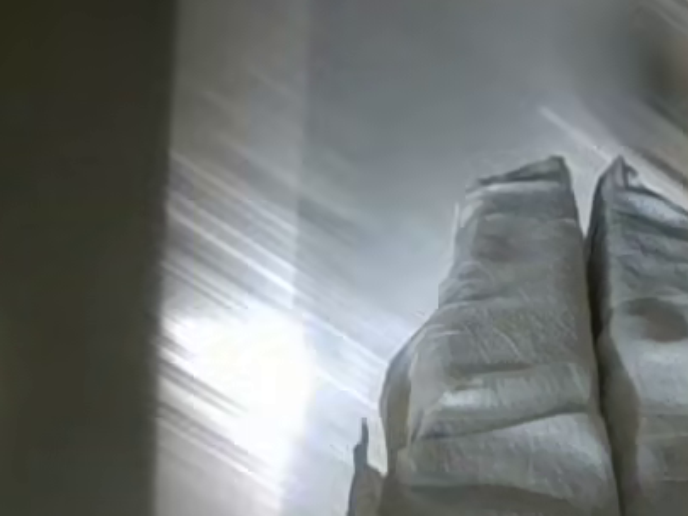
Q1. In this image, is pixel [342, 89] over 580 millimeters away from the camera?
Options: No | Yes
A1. No

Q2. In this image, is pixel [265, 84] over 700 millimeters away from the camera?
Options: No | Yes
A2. No

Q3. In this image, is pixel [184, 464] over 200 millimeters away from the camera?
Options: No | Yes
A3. Yes

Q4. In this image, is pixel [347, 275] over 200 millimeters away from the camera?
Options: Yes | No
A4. Yes

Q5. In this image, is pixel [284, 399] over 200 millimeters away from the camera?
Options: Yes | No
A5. Yes

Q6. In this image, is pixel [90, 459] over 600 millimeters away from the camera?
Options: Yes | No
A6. No

